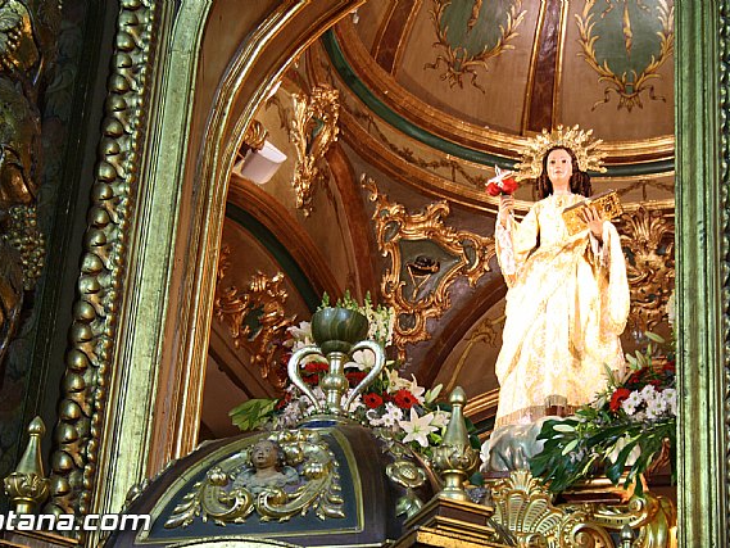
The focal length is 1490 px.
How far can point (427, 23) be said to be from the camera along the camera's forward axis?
6.90m

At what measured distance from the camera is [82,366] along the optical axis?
347cm

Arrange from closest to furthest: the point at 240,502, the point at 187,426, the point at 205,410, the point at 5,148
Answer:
the point at 240,502
the point at 5,148
the point at 187,426
the point at 205,410

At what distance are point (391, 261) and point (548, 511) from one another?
3.46 m

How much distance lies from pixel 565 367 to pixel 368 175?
238cm

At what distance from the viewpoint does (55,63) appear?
368 centimetres

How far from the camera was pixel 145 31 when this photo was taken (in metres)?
3.87

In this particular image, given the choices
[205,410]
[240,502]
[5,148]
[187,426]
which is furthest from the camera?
[205,410]

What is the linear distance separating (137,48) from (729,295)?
5.44ft

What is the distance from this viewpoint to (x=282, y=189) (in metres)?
6.22

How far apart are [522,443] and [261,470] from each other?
2.02m

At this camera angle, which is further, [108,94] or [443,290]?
[443,290]

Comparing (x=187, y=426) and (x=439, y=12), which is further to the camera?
(x=439, y=12)

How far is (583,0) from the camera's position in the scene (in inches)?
281

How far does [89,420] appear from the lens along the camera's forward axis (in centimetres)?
344

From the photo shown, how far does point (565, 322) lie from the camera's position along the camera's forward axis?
15.4ft

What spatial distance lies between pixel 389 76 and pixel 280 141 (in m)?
0.88

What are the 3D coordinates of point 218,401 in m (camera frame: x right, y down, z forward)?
(-0.62, 0.54, 6.31)

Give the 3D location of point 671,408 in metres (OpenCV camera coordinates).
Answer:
(0.70, 0.31, 3.42)

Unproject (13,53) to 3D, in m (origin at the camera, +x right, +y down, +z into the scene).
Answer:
(-0.78, -0.49, 3.33)

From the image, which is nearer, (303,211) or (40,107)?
(40,107)

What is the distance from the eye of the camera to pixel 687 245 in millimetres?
3219

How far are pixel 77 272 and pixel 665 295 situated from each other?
3.82 meters
